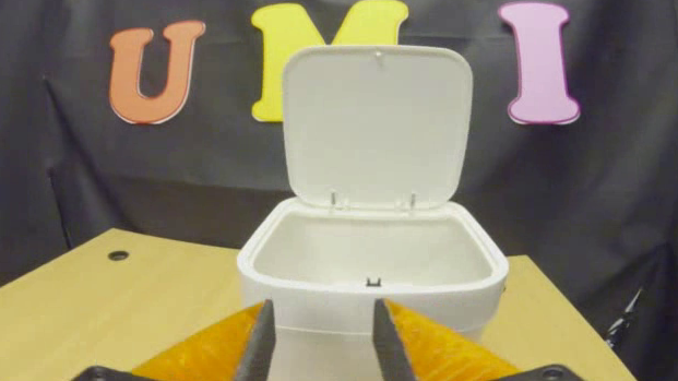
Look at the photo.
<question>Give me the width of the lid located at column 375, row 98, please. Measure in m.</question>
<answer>0.200m</answer>
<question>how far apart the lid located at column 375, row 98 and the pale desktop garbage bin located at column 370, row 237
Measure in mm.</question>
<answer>180mm</answer>
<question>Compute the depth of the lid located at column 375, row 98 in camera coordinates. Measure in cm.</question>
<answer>36.1cm</answer>
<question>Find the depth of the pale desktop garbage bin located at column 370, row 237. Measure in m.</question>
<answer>0.395m</answer>
